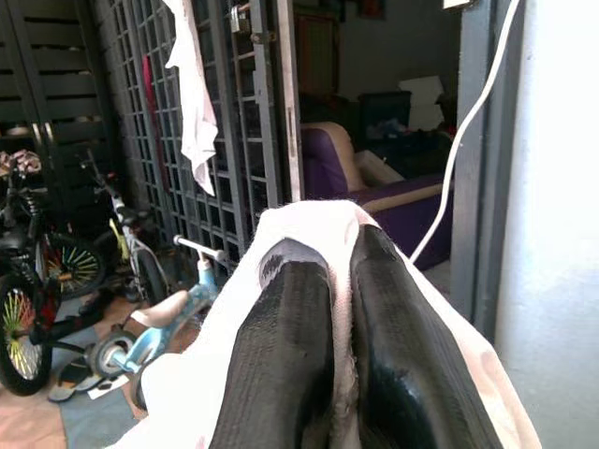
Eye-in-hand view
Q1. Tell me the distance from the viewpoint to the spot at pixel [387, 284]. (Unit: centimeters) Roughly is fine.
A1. Maybe 7 centimeters.

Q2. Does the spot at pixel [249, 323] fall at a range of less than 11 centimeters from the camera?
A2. Yes.

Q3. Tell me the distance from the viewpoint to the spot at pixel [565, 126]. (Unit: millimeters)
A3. Maybe 621 millimeters.

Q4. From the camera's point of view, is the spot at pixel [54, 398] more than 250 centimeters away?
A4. No.

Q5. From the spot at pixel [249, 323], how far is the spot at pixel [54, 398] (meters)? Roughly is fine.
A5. Just about 1.59 meters.

